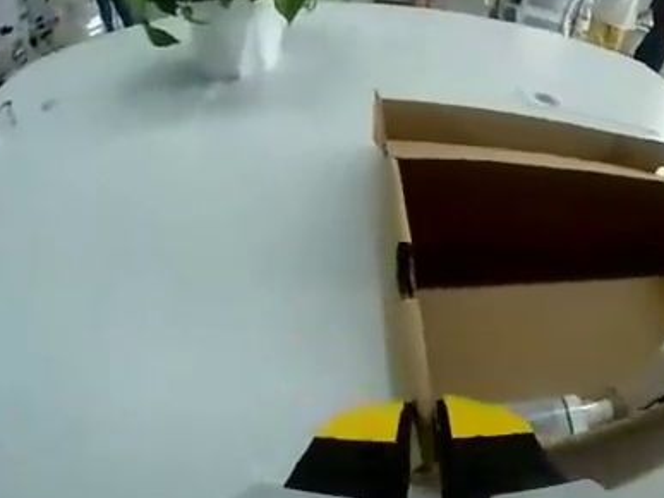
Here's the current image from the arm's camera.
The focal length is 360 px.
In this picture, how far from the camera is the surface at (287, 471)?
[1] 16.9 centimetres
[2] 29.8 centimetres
1
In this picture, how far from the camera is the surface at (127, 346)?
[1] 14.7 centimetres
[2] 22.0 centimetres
2
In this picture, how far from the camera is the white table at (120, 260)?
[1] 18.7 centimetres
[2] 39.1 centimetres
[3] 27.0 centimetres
3
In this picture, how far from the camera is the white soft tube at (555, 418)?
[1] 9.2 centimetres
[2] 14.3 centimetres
2
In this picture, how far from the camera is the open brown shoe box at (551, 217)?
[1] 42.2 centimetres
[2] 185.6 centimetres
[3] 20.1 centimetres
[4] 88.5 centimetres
3
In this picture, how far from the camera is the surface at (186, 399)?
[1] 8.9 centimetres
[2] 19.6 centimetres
2
